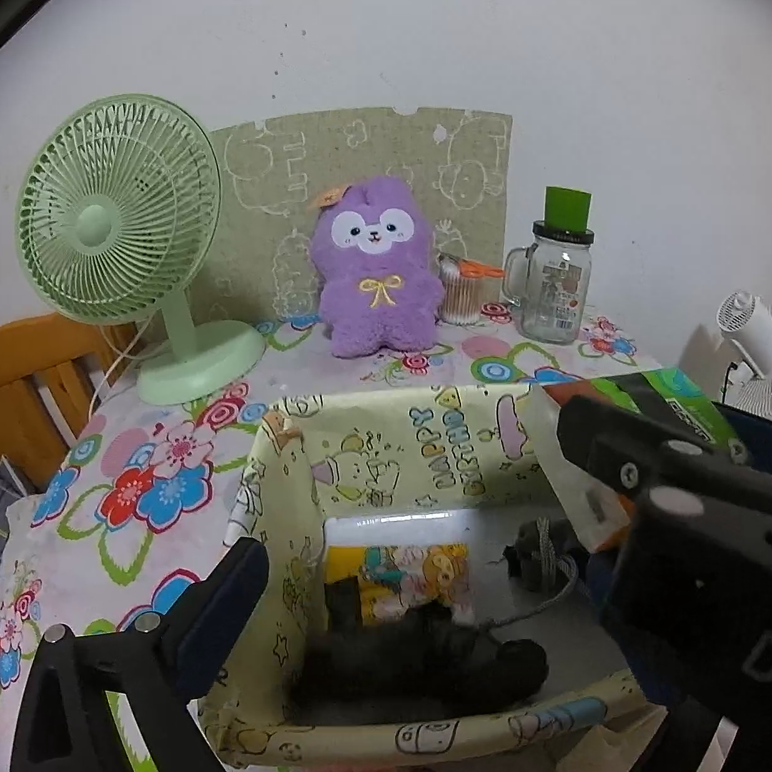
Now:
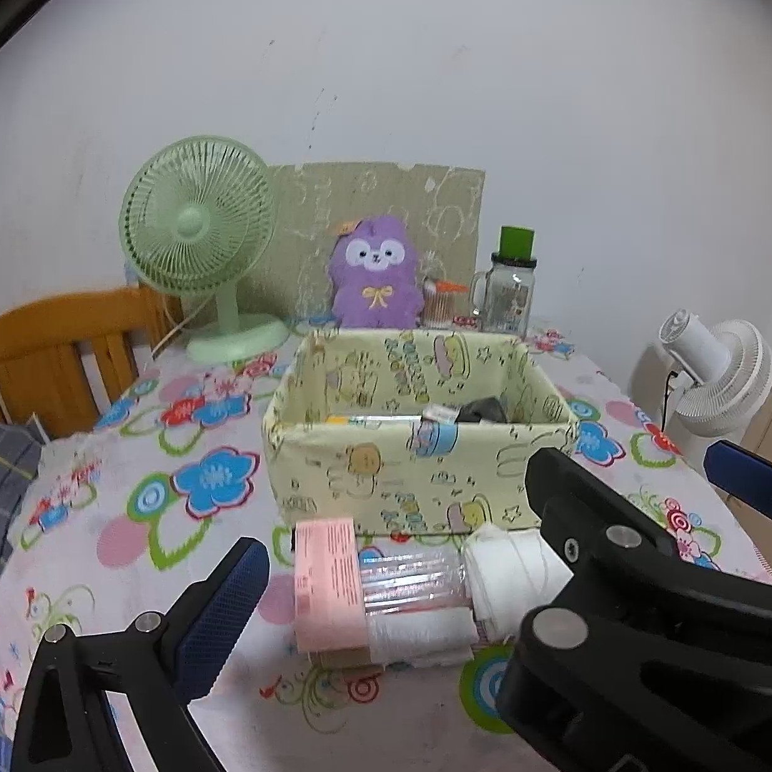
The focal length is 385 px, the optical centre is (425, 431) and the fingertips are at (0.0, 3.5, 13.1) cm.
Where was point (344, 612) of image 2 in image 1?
out of view
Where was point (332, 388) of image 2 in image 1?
[324, 484]
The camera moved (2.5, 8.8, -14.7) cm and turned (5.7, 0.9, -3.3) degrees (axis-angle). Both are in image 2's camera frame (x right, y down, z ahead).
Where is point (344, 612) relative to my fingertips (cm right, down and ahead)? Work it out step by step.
Match in image 1: out of view, so can't triangulate
Depth ≈ 18.7 cm
Right of the camera ≈ -4.3 cm
Down from the camera ≈ 9.7 cm
Offset = (right, down, depth) - fingertips = (-4.3, 9.7, 18.7) - (0.0, 3.5, 13.1) = (-4.3, 6.2, 5.6) cm
Between the fingers? no
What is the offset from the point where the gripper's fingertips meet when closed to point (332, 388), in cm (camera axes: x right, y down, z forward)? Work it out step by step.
Match in image 1: (324, 484)
Lens distortion: small
Without the rotation = (324, 484) rotated by (-5.7, -0.9, 3.3) degrees = (312, 518)
Parallax in y = 518 - 388 = 130 px
Pixels from centre = 518 - 431 = 87 px
Depth = (focal length × move down - pixels from centre × move ahead) / parallax = (385 × 8.8 - 87 × (-14.7)) / 130 = (3388 - (-1278.9)) / 130 = 4666.9 / 130 = 35.9 cm
Right of the camera ≈ -8.8 cm
Down from the camera ≈ -4.1 cm
Offset = (right, down, depth) - fingertips = (-8.8, -4.1, 35.9) - (0.0, 3.5, 13.1) = (-8.8, -7.6, 22.8) cm
Between the fingers? no
